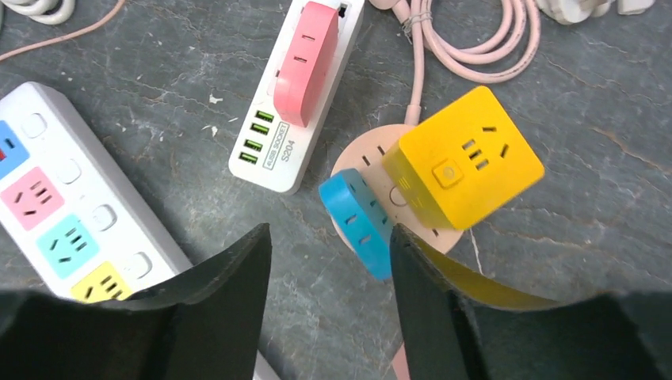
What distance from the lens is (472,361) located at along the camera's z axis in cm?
6.3

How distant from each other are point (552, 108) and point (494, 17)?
3.39 inches

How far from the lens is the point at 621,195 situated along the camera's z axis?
0.26m

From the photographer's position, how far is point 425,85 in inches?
10.64

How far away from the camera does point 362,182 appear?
0.22 meters

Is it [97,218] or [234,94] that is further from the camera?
[234,94]

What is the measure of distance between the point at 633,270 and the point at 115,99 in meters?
0.43

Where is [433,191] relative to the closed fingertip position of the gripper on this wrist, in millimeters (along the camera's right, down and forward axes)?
(52, -17, 26)

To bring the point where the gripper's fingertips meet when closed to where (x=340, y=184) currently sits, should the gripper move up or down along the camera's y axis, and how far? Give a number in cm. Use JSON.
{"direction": "up", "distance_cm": 2.1}

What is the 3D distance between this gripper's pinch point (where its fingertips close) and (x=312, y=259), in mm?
120

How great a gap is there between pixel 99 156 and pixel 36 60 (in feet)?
0.36

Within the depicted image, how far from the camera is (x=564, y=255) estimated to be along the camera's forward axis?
0.26 m

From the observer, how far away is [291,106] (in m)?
0.19

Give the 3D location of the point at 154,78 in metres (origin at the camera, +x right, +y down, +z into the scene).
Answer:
(-0.144, -0.090, 0.272)

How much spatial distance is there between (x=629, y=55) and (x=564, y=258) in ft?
0.56

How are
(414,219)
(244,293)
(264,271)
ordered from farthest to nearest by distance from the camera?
1. (414,219)
2. (264,271)
3. (244,293)

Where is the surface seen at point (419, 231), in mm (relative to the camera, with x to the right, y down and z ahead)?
(58, 27, 233)

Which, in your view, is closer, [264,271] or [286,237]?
[264,271]

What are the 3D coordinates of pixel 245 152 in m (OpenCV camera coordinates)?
(-0.062, -0.027, 0.238)

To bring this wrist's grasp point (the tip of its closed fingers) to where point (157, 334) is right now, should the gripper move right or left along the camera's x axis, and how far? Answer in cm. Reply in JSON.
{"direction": "left", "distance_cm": 2.6}

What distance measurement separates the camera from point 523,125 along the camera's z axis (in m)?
0.27

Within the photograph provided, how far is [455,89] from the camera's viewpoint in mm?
270

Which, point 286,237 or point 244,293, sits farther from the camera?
point 286,237

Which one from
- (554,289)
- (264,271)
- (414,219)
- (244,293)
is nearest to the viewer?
(244,293)

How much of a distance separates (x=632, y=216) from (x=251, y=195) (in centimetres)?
29.6

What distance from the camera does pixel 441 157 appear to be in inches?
6.99

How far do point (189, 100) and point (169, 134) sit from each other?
0.103 ft
